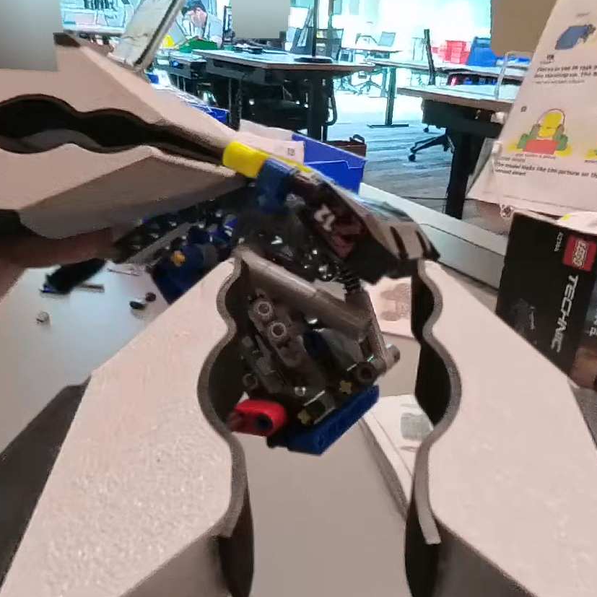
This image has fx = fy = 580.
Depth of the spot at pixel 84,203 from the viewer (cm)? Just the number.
17.1
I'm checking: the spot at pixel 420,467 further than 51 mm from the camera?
Yes.
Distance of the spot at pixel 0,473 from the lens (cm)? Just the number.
7.9
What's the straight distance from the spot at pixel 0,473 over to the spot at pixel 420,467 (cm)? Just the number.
5.6
